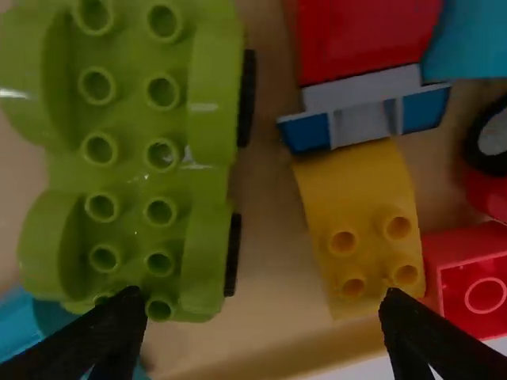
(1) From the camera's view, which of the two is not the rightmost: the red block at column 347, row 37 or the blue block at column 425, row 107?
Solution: the red block
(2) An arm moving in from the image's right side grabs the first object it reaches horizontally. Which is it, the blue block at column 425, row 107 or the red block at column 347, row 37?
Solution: the blue block
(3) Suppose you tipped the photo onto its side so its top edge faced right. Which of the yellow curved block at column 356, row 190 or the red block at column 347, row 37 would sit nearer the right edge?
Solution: the red block
